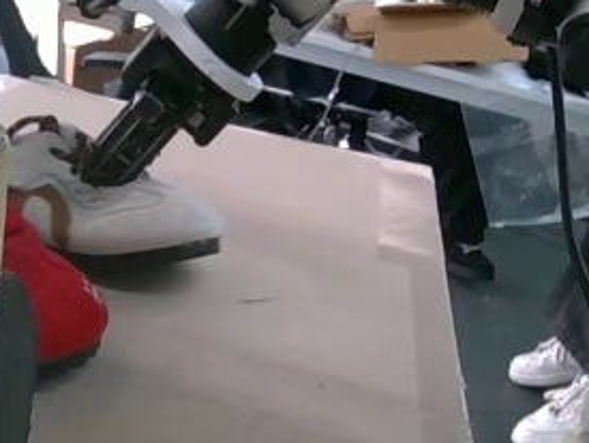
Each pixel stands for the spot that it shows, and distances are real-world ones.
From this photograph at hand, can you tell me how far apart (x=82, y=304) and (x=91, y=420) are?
5.0 centimetres

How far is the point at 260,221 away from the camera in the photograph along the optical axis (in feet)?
1.843

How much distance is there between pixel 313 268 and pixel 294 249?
2.6cm

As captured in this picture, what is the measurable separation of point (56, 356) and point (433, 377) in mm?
186

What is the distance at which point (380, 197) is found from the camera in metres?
0.649

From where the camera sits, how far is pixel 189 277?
47.1 cm

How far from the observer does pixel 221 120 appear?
0.447 m

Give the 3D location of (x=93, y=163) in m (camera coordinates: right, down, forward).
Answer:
(-0.104, -0.030, 0.435)

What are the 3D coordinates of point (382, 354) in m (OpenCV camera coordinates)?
(0.044, 0.068, 0.441)

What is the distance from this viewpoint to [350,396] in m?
0.399

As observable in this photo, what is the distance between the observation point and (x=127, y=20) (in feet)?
1.427

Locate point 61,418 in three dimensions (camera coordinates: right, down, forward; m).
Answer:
(-0.094, 0.080, 0.339)

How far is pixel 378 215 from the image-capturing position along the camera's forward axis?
620 mm

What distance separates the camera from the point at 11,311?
8.9 centimetres

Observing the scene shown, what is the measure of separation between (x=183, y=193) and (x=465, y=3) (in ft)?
0.558

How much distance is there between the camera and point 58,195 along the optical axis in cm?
42.8

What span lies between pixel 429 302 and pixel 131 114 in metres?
0.204
